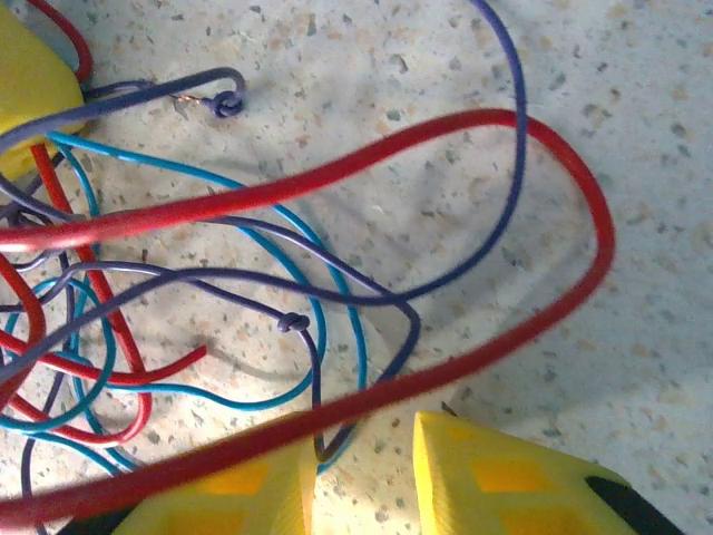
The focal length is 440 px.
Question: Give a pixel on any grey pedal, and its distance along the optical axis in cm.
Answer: no grey pedal in view

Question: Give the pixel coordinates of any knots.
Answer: (291, 323)

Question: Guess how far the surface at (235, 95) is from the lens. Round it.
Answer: 10cm

